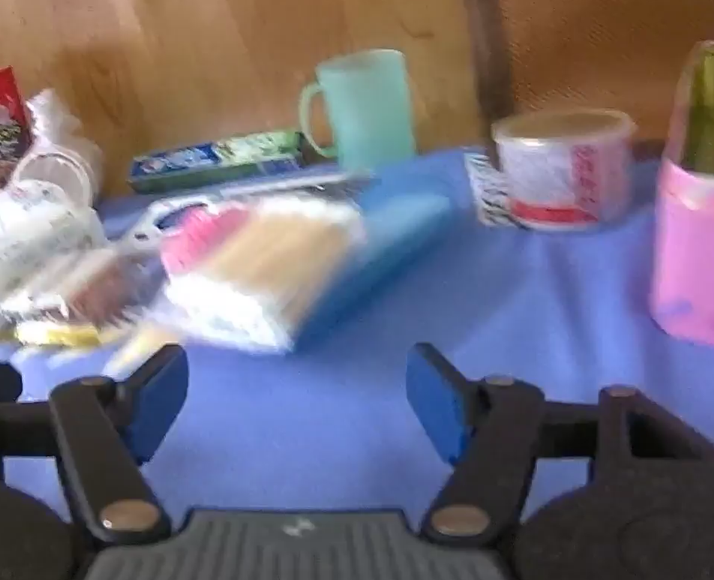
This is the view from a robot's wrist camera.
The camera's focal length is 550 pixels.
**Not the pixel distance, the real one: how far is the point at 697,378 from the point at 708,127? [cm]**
Roughly 29.0 cm.

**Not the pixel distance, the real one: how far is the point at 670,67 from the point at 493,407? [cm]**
Roughly 50.8 cm.

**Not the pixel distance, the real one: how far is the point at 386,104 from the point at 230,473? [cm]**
Roughly 35.1 cm.

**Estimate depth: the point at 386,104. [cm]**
Around 45.8 cm.

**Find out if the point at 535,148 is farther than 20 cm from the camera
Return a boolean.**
true

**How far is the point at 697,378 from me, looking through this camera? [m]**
0.186 m, roughly.

